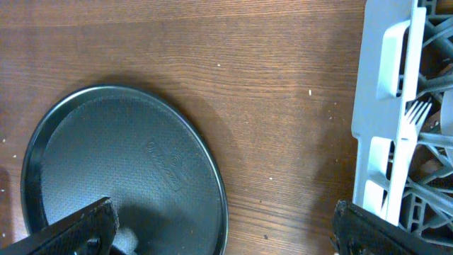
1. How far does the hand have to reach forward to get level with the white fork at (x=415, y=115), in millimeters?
151
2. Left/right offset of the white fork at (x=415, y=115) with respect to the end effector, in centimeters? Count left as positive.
-20.0
